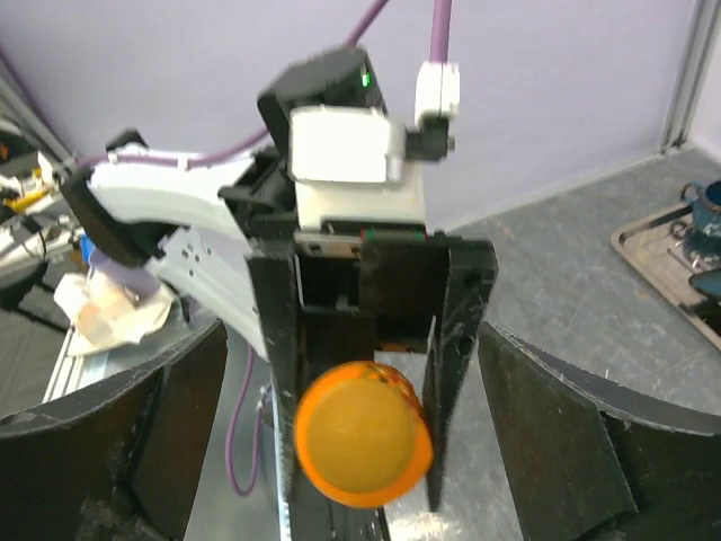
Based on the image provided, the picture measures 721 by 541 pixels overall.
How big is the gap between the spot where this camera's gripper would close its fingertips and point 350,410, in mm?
30

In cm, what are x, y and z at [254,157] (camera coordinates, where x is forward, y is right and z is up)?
(34.8, -8.2, 9.0)

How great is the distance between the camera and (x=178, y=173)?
1.228 feet

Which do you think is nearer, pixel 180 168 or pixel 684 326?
pixel 180 168

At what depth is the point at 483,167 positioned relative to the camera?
833 millimetres

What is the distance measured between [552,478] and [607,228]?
0.750 m

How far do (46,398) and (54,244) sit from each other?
53.0cm

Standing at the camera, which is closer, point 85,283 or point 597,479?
point 597,479

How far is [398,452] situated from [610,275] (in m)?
0.640

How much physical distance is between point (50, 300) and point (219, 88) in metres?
1.736

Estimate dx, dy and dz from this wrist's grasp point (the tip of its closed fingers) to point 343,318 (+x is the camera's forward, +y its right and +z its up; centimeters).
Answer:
(8.3, -0.6, -0.4)

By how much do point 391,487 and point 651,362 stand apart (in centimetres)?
55.1

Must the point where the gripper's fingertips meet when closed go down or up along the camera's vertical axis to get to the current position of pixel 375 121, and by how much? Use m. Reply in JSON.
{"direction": "up", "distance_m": 0.075}

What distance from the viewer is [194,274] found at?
0.501 meters

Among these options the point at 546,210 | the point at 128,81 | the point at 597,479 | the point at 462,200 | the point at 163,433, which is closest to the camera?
the point at 597,479

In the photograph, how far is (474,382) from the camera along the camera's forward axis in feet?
2.028

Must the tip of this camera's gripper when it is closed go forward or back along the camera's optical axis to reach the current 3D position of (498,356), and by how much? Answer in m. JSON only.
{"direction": "back", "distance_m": 0.021}

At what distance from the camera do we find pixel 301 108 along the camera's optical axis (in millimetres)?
227

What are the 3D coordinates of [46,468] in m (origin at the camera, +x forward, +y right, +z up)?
(0.062, -0.045, -0.028)

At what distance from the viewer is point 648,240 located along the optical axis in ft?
2.268

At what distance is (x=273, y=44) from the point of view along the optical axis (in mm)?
617

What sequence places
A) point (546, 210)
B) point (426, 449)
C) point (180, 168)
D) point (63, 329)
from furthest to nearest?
point (63, 329) > point (546, 210) > point (180, 168) > point (426, 449)

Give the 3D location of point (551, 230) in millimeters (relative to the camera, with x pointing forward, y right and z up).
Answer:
(764, 336, 71)

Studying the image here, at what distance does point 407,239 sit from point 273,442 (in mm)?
535

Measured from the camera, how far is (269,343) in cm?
20.8

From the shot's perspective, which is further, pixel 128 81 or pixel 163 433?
pixel 128 81

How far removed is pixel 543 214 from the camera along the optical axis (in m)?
0.794
